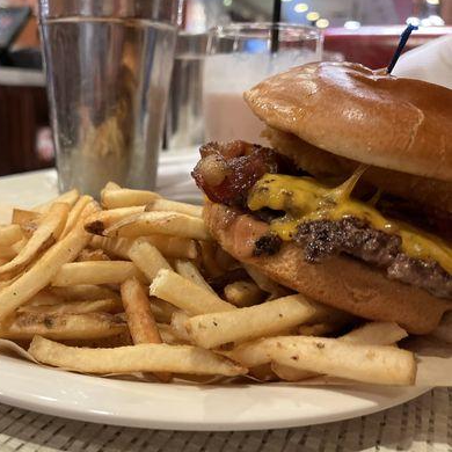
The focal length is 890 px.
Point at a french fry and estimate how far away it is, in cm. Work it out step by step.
Position in the image: (133, 359)
Opposite edges: (29, 352), (245, 369)
Size in the image = sqrt((245 - 29)^2 + (369 - 352)^2) = 217 px
Actual size: about 7.9 cm
Distance from the camera = focal length * actual size / size in the image = 890 * 7.9 / 217 = 32.4 cm
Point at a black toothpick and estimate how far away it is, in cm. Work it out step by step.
Position in the image: (401, 45)
Opposite edges: (387, 72), (412, 24)
Size in the image = sqrt((412 - 387)^2 + (72 - 24)^2) = 54 px
Actual size: about 2.5 cm
Distance from the camera = focal length * actual size / size in the image = 890 * 2.5 / 54 = 41.2 cm
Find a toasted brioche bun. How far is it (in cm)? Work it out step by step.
Position in the image: (330, 276)
Opposite edges: (205, 223), (437, 322)
Size in the image = sqrt((437 - 205)^2 + (322 - 223)^2) = 252 px
Actual size: about 10.1 cm
Distance from the camera = focal length * actual size / size in the image = 890 * 10.1 / 252 = 35.7 cm
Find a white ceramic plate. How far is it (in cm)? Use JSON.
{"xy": [144, 396], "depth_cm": 30.9}
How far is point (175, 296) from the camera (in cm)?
34.9
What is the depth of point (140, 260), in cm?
37.7
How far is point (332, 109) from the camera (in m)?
0.352
